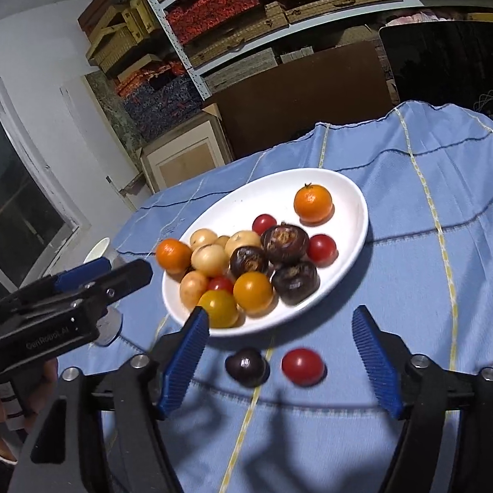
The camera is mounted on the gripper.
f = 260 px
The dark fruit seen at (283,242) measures 1.7 inches across.
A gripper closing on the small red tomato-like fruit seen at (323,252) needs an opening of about 1.2 inches.
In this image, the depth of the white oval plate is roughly 14.8 inches.
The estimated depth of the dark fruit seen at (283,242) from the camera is 9.1 inches.
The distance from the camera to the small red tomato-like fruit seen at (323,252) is 9.4 inches.
